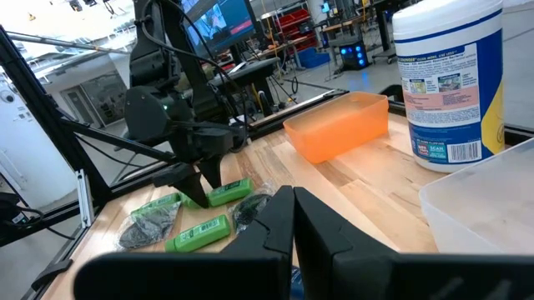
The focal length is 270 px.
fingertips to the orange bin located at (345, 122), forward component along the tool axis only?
14.3 inches
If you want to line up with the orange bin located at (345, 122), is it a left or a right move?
right
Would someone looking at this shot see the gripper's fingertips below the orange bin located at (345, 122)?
yes
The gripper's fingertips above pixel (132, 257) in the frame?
yes
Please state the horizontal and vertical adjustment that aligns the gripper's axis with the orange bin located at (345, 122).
4.9 inches right / 2.4 inches down
